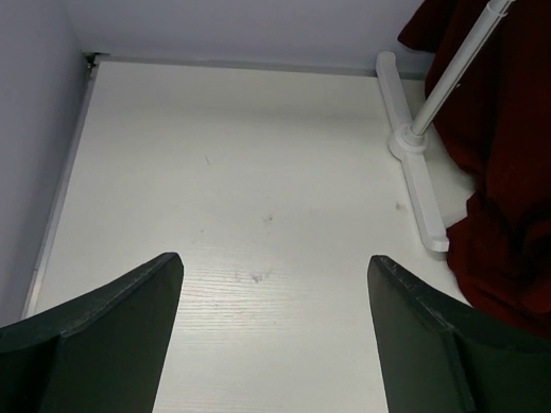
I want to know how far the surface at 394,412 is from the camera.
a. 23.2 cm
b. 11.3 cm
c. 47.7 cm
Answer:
b.
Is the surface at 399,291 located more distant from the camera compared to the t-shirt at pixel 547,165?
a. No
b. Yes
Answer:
a.
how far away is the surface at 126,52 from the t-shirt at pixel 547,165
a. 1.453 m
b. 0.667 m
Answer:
b.
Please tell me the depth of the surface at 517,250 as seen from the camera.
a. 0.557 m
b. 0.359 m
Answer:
a.
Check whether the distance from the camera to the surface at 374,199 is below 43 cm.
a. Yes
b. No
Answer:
b.
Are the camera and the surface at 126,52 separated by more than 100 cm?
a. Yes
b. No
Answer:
b.
